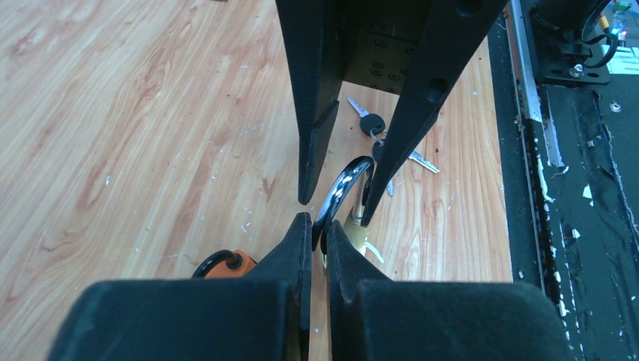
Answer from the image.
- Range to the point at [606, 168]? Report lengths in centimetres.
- 28cm
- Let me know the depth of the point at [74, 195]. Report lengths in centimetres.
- 29cm
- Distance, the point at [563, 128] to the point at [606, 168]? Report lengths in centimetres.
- 5cm
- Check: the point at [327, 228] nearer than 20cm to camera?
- yes
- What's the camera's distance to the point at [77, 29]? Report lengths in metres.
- 0.41m
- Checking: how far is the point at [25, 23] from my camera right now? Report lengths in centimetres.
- 41cm
